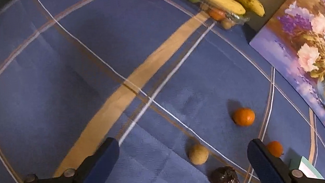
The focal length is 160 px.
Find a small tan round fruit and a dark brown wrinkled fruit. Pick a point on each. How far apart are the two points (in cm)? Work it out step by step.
Small tan round fruit: at (198, 153), depth ≈ 18.6 cm
Dark brown wrinkled fruit: at (227, 182), depth ≈ 17.3 cm
Offset in the image plane ≈ 5.1 cm
Depth offset = 18.6 − 17.3 = 1.3 cm
Total distance = √(offset in the image plane² + depth offset²) = √(5.1² + 1.3²) = 5.3 cm
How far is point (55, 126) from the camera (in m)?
0.146
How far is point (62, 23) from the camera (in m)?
0.204
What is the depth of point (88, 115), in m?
0.171
